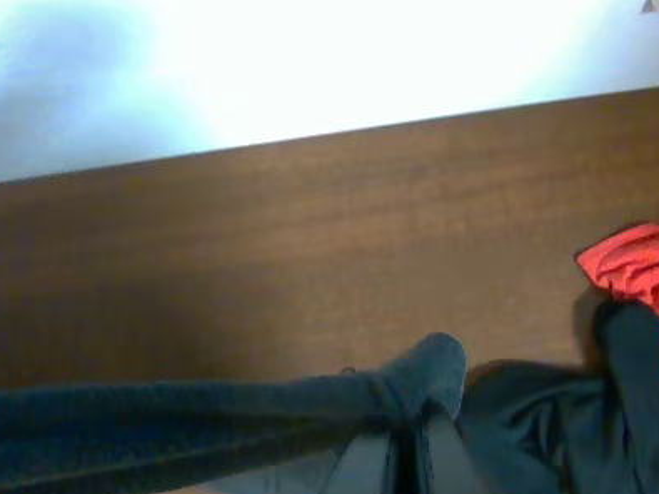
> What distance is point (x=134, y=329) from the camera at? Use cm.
About 59.4 centimeters
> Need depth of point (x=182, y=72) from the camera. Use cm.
About 54.2 centimeters
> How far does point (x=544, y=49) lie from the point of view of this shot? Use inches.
About 21.0 inches
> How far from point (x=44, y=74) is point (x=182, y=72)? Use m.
About 0.122 meters
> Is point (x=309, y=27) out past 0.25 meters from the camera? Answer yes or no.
Yes
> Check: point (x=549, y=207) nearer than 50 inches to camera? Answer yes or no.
Yes
